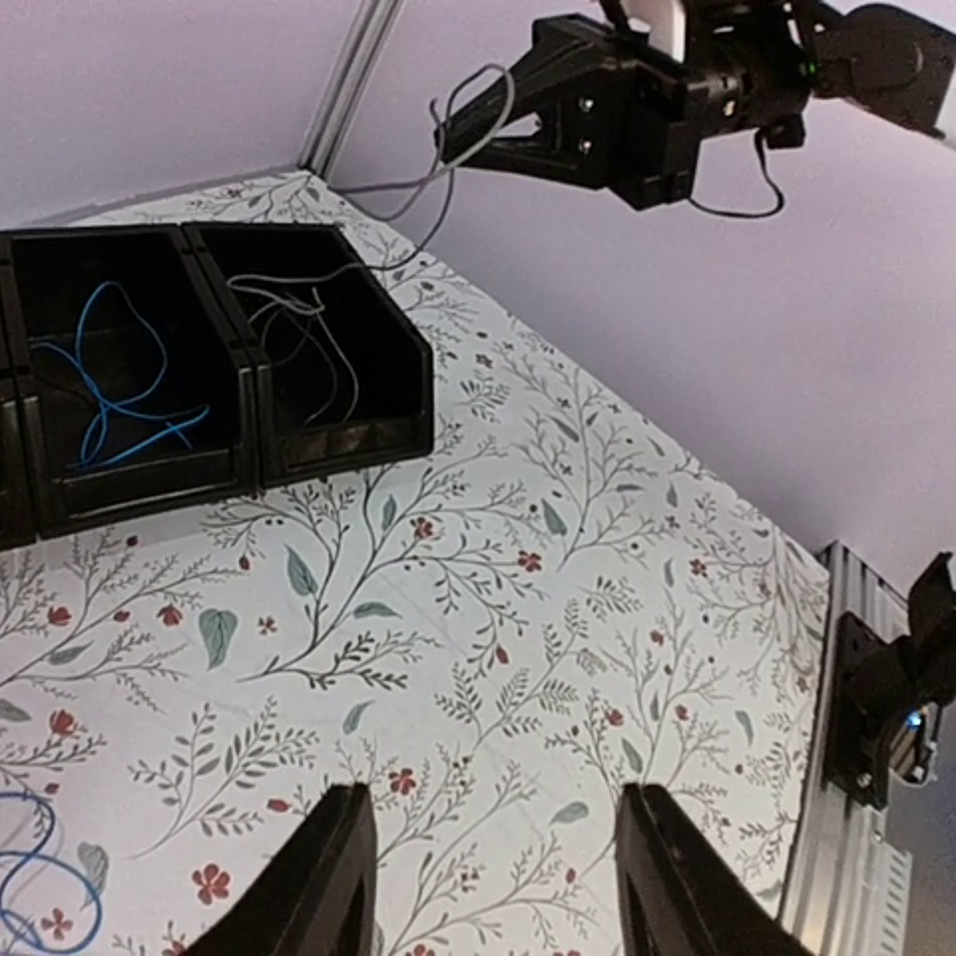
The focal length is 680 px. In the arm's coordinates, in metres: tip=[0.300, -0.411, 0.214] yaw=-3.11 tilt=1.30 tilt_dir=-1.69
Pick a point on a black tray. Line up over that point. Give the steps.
Black tray: at (50, 267)
Spot straight below the gripper: (258, 933)
Gap right in the picture ≈ -0.215 m
Gap up in the picture ≈ 0.288 m
Picture right, in the arm's axes = (cos(yaw), sin(yaw)) = (cos(-3.11), sin(-3.11)) = (-1.000, -0.032)
Picture up, in the arm's axes = (-sin(yaw), cos(yaw)) = (0.032, -1.000)
Move = gap right × picture right + gap up × picture up = -0.215 × (-1.000, -0.032) + 0.288 × (0.032, -1.000) = (0.224, -0.281) m
Target = tip + move = (0.300, -0.411) + (0.224, -0.281) = (0.524, -0.692) m
Length of the move = √(0.224² + (-0.281)²) = 0.359 m
Lined up before moving (within 0.02 m)? 0.359 ≥ 0.02, so no
